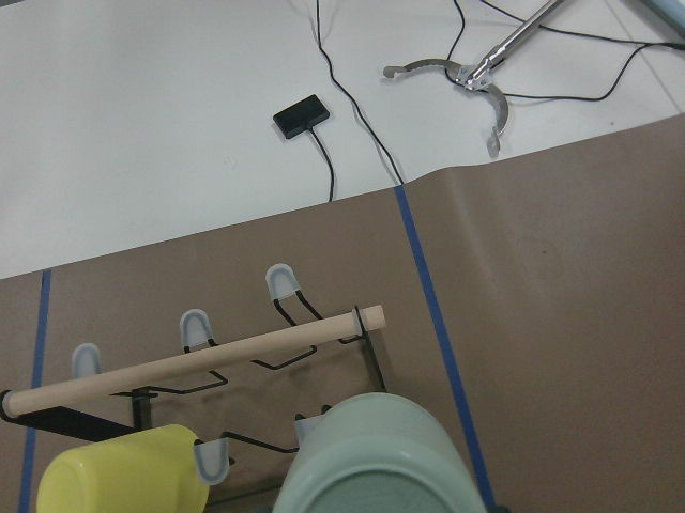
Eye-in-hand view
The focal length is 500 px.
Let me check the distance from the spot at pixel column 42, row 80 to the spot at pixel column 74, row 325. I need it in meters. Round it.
0.55 meters
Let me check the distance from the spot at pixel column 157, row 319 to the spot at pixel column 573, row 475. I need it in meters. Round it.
0.41 meters
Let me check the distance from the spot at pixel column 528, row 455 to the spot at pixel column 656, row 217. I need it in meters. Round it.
0.27 meters
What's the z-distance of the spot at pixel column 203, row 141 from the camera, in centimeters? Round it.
74 centimeters
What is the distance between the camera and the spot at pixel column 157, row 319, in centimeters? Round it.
51 centimeters
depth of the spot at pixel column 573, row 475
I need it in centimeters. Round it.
40 centimeters
